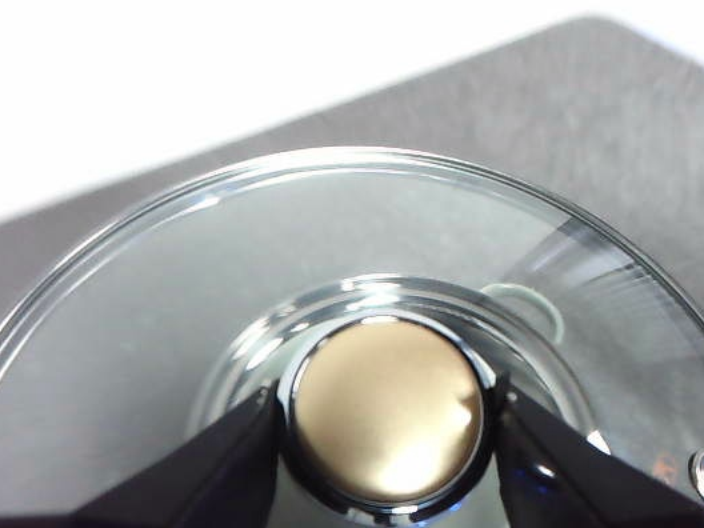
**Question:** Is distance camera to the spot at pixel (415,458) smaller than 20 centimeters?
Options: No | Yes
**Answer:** Yes

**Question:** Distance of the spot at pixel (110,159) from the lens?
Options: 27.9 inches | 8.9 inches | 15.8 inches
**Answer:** 27.9 inches

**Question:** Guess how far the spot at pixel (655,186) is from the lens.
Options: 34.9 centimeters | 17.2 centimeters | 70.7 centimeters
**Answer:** 70.7 centimeters

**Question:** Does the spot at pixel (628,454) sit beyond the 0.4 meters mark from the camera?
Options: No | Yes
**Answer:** No

